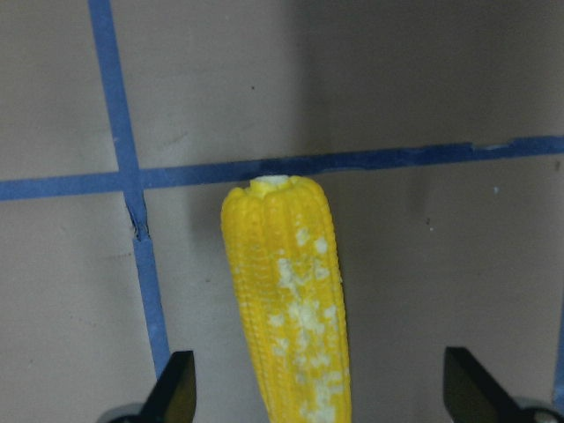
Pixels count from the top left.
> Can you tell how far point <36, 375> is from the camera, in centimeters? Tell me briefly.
From the lens, point <36, 375> is about 20.7 cm away.
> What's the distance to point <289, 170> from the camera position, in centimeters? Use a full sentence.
From where the picture was taken, point <289, 170> is about 18.8 cm away.
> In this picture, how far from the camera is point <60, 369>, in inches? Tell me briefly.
Point <60, 369> is at a depth of 8.1 in.
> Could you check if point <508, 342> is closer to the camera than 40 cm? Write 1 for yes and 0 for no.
1
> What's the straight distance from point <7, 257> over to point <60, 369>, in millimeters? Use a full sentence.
A straight line from point <7, 257> to point <60, 369> would be 63 mm long.
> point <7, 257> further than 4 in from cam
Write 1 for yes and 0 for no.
1
